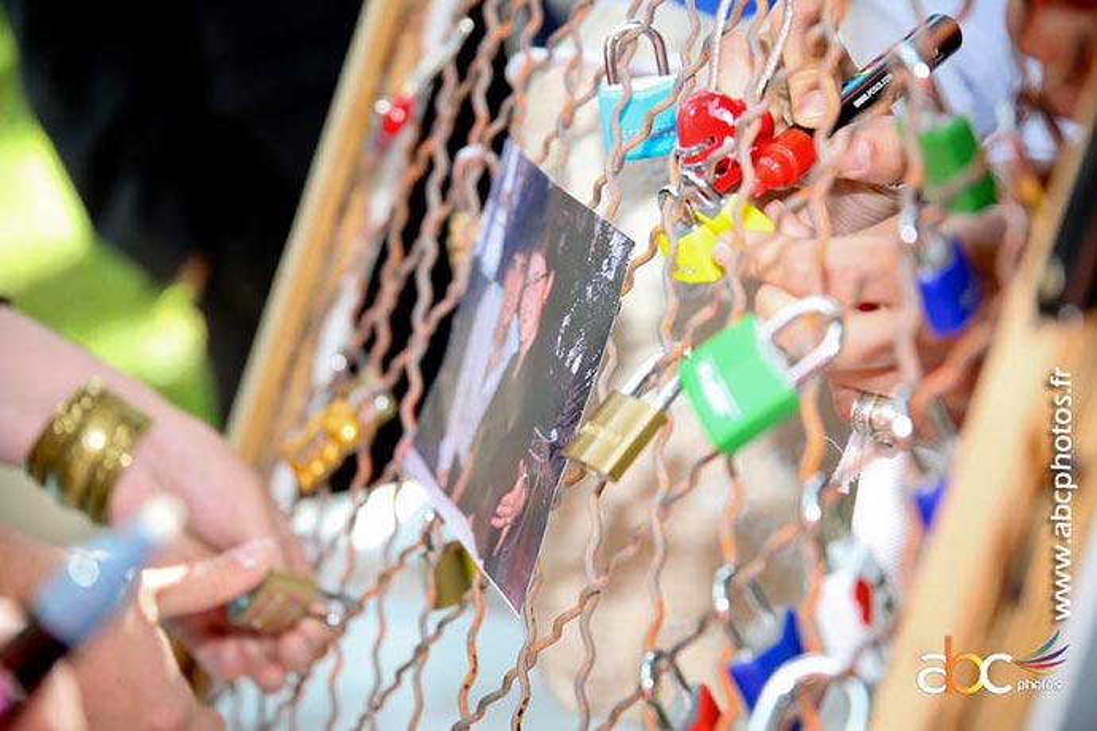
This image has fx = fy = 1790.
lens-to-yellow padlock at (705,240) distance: 64.4 cm
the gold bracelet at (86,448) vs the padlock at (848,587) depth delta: 32.4 cm
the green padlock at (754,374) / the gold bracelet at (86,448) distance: 42.8 cm
